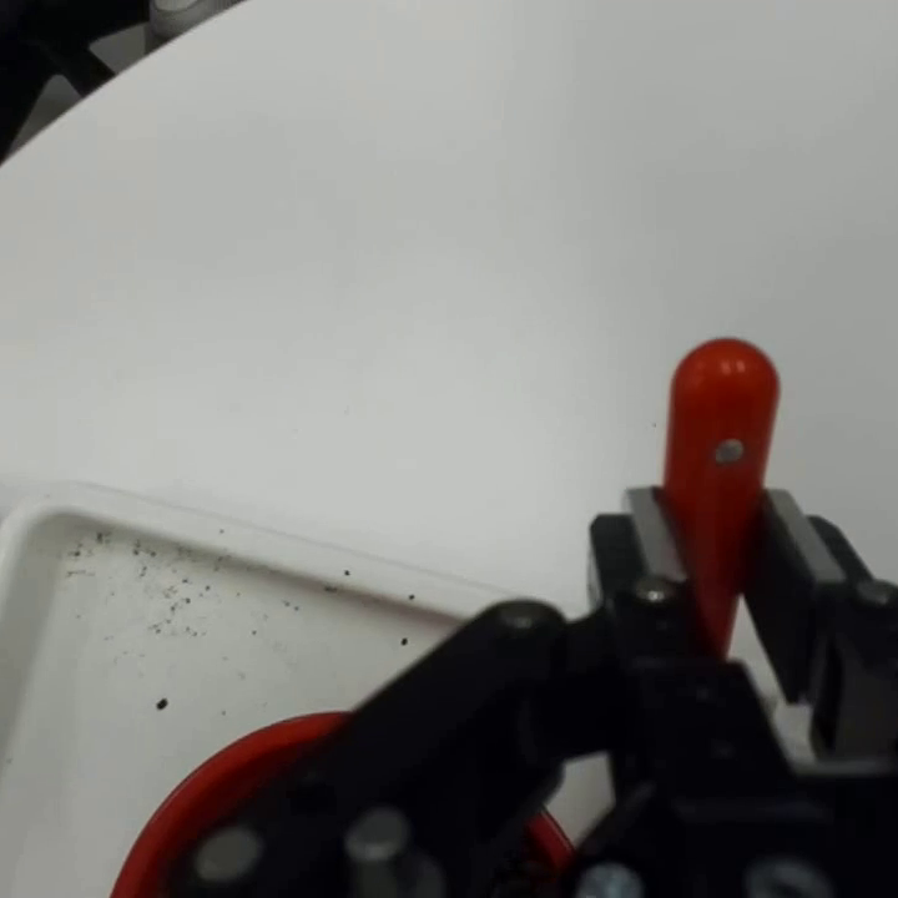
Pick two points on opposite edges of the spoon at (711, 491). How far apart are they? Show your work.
Real size ≈ 1.7 cm
Endpoints: (662, 484), (760, 499)
Apparent size = √((760 - 662)² + (499 - 484)²) = 99 px
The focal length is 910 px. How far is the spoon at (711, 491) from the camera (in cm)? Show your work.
Distance = focal length · real size / apparent size = 910 · 1.7 / 99 = 15.6 cm
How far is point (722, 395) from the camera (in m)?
0.15
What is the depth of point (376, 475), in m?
0.36
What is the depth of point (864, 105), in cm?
34.5
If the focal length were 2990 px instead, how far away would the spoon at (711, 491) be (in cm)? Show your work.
Distance = focal length · real size / apparent size = 2990 · 1.7 / 99 = 51.3 cm
